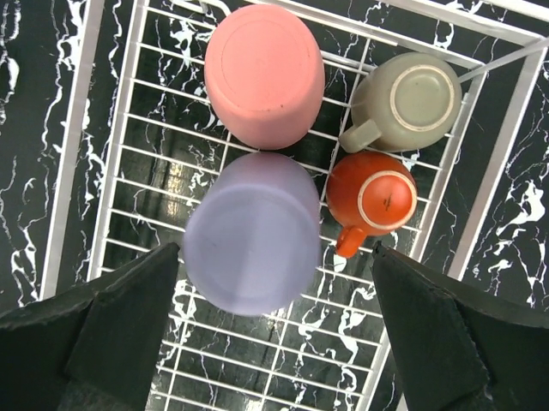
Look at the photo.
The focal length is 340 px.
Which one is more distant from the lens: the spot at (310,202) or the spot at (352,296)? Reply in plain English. Of the spot at (310,202) and the spot at (352,296), the one sitting further away is the spot at (352,296).
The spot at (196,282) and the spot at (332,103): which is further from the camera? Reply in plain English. As for the spot at (196,282) and the spot at (332,103), the farther away is the spot at (332,103).
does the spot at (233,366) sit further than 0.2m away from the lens yep
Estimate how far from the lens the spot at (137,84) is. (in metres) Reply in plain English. Looking through the camera, the spot at (137,84) is about 0.302m away.
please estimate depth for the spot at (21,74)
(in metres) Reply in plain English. From where the picture was taken, the spot at (21,74) is about 0.302m away.
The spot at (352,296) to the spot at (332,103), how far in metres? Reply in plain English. Measured in 3D, the distance from the spot at (352,296) to the spot at (332,103) is 0.186m.
